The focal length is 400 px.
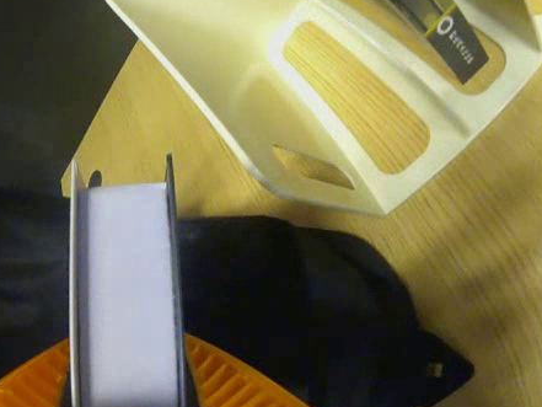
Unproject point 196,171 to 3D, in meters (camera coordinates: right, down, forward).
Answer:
(-0.086, -0.042, 0.449)

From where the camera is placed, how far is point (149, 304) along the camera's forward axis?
0.399 ft

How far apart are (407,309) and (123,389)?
0.194m

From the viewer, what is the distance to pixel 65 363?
109 millimetres

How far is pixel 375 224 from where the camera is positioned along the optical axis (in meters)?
0.290

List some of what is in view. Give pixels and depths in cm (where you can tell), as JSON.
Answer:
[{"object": "black schoolbag", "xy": [310, 305]}, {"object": "cream bookshelf", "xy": [370, 84], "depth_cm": 30.6}, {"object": "white-edged book", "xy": [127, 368], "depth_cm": 11.1}]

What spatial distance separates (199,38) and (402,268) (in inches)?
9.87

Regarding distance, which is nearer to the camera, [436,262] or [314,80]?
[436,262]

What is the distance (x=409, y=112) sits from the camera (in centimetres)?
28.0

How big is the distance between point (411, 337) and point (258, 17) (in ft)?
1.077

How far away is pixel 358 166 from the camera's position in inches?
12.09

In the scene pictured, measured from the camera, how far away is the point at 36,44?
47.7cm

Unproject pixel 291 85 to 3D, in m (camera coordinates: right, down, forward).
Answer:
(0.025, -0.122, 0.358)

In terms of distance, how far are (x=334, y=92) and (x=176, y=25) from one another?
14.7 cm

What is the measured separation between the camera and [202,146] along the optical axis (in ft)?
1.458

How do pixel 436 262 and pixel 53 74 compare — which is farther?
pixel 53 74

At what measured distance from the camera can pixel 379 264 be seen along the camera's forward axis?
0.270m

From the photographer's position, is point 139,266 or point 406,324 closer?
point 139,266
